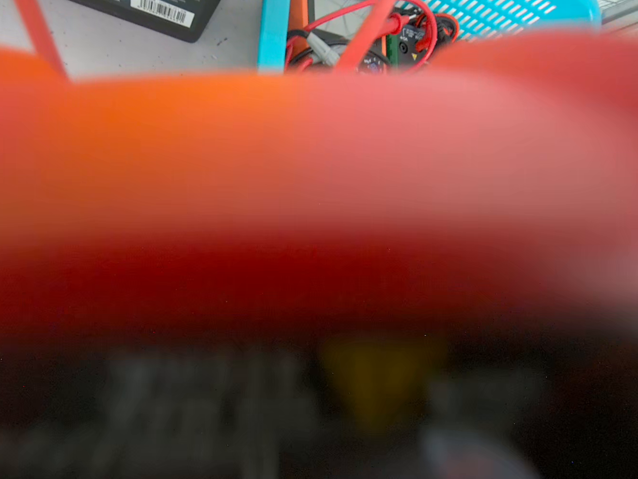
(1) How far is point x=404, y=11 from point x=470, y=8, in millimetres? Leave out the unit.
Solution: 90
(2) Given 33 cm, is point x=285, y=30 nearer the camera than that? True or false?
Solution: true
